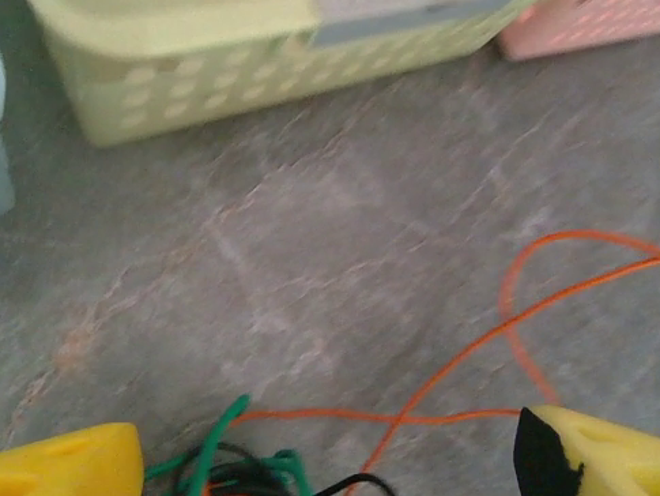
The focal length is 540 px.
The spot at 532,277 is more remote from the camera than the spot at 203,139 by 0.05 m.
